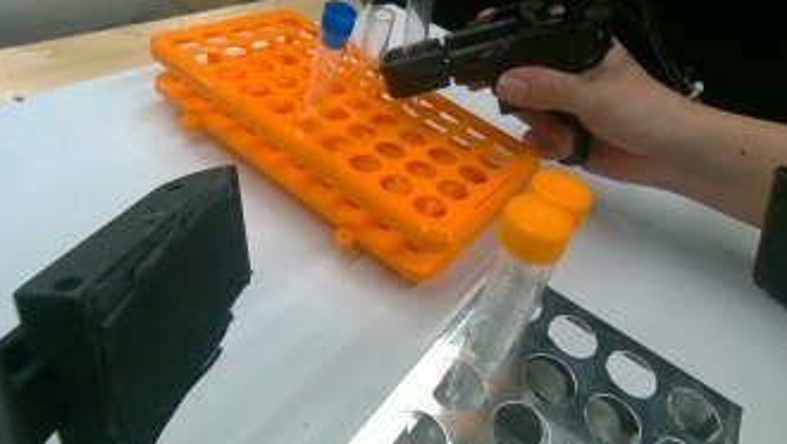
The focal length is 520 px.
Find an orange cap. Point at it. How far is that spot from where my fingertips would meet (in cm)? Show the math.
Where the fingertips would meet: pixel (490, 208), depth ~ 11.4 cm
Orange cap: pixel (556, 185), depth ~ 17.0 cm
Ahead = object depth - fingertip depth = 17.0 - 11.4 = 5.6 cm
Right of the fingertips ~ 2.7 cm
Down from the fingertips ~ -0.4 cm
Total distance = sqrt(ahead**2 + right**2 + down**2) = sqrt(5.6**2 + 2.7**2 + (-0.4)**2) = 6.2 cm
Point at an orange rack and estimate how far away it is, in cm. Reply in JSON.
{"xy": [399, 165], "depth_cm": 29.0}
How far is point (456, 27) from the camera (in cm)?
129.1
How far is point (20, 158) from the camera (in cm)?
29.0
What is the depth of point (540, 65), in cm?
30.0
